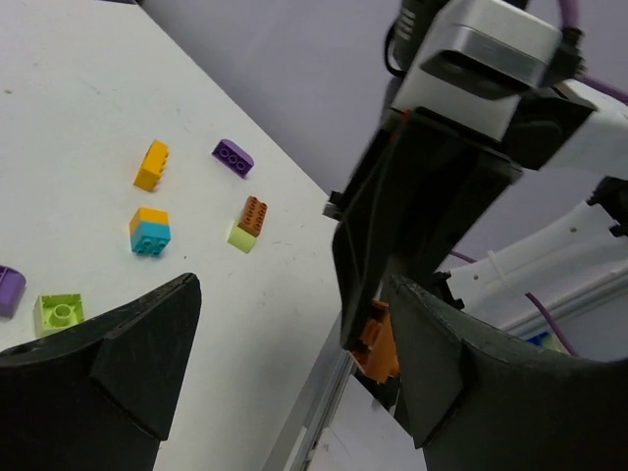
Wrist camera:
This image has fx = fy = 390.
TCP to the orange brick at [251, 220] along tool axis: 27 centimetres
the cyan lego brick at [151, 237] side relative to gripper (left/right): left
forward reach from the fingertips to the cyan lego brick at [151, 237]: 18 centimetres
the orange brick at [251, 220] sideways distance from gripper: left by 7 centimetres
